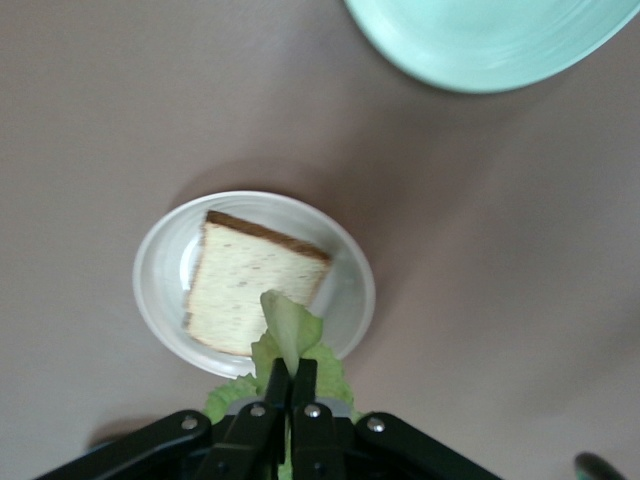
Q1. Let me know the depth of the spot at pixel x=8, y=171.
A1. 0.300 m

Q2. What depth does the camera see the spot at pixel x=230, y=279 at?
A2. 0.326 m

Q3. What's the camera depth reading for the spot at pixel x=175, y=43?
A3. 0.254 m

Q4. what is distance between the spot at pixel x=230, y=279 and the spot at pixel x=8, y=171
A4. 0.191 m

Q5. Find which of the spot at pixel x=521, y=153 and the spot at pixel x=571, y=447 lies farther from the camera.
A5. the spot at pixel x=571, y=447

